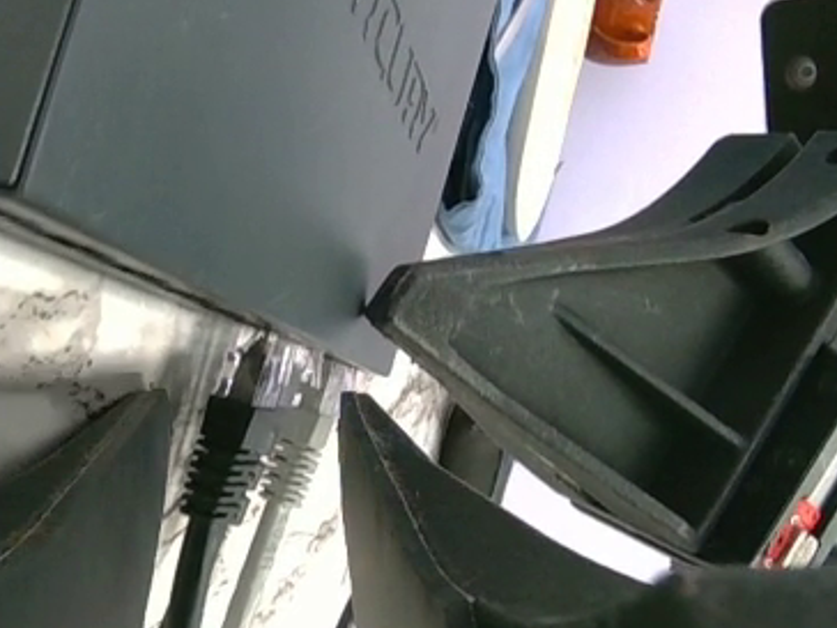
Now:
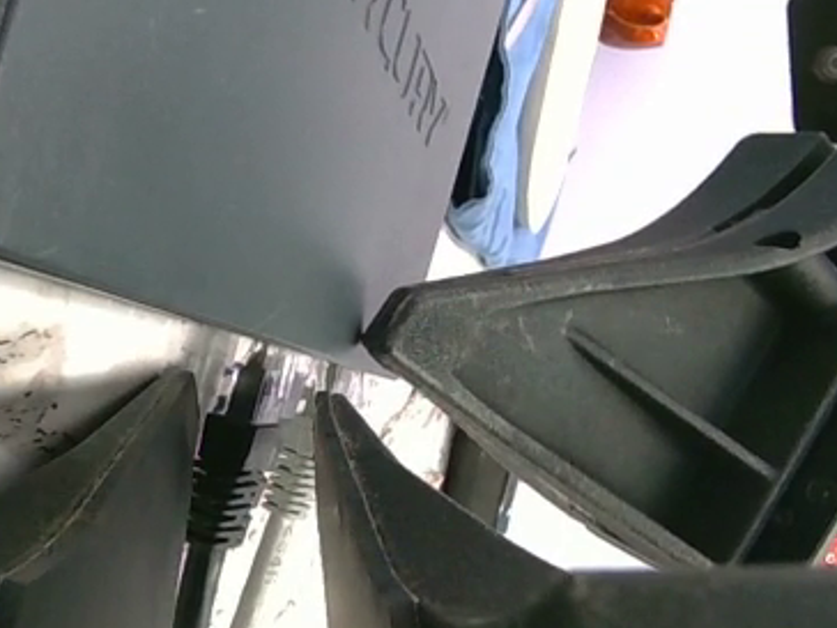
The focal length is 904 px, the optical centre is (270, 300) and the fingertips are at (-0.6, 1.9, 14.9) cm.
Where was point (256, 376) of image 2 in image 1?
[257, 361]
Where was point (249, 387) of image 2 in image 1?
[250, 372]
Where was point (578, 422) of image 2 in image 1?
[564, 392]
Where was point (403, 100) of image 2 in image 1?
[396, 108]
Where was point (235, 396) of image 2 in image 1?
[237, 380]
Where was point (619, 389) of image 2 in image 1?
[602, 363]
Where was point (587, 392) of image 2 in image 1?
[572, 364]
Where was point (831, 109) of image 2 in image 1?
[803, 116]
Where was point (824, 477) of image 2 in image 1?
[790, 446]
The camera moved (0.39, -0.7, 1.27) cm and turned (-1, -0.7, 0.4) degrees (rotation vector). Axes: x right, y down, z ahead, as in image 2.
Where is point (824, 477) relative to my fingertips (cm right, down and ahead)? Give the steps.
Match in image 1: (790, 446)
Lens distortion: small
Corrected for the turn = (790, 446) rotated by (1, 0.7, -0.4) degrees = (804, 427)
Parallax in y = 427 - 477 = -50 px
Pixels from centre = 427 - 300 = 127 px
Depth = (focal length * move down - pixels from centre * move ahead) / parallax = (904 * (-0.7) - 127 * 1.27) / (-50) = (-632.8 - 161.29) / (-50) = -794.09 / (-50) = 15.9 cm
Right of the camera ~ 9.9 cm
Down from the camera ~ 3.1 cm
From the fingertips = (right, down, depth) - fingertips = (9.9, 3.1, 15.9) - (-0.6, 1.9, 14.9) = (10.5, 1.2, 1.0) cm
Would the fingertips close on that exact spot? no
